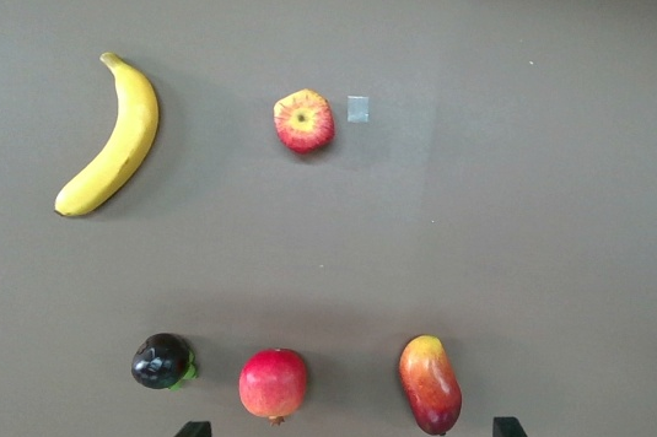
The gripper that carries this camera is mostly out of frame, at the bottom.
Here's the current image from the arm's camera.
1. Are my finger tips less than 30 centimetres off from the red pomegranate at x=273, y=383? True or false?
false
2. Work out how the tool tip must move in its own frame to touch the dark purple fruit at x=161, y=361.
left by 24.0 centimetres, down by 9.3 centimetres, forward by 35.6 centimetres
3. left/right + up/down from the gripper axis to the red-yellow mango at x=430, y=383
right by 6.1 centimetres, down by 12.6 centimetres
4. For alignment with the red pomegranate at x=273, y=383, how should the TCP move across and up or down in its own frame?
left by 11.5 centimetres, down by 11.6 centimetres
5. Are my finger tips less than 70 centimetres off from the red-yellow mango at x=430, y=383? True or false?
true
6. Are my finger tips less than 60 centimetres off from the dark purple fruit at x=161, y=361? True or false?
true
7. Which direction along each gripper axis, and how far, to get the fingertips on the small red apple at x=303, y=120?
left by 7.7 centimetres, up by 16.9 centimetres, forward by 35.5 centimetres
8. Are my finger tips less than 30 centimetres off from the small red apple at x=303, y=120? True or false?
false
